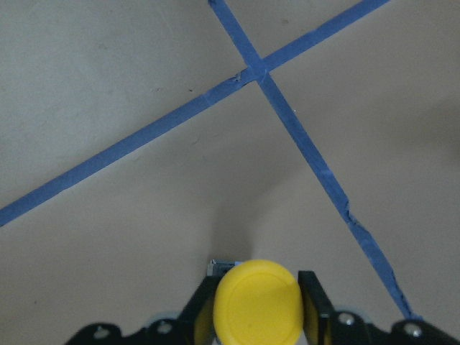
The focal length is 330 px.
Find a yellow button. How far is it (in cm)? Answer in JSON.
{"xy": [257, 303], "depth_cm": 13.8}
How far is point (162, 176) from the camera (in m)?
0.215
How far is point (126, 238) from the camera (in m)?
0.211
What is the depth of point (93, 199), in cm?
21.4
